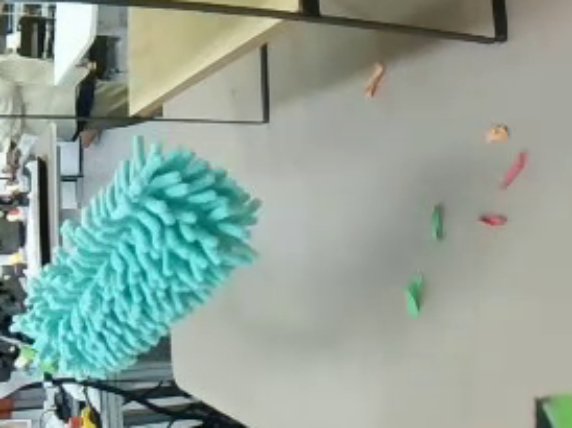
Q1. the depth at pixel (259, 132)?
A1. 87.0 cm.

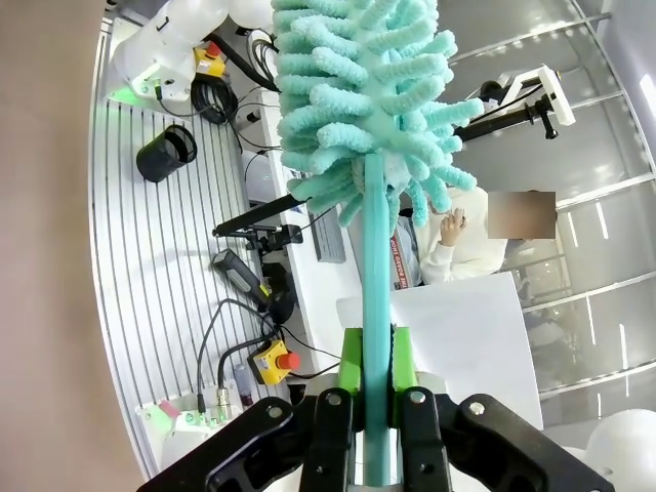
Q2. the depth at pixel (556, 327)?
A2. 215.8 cm.

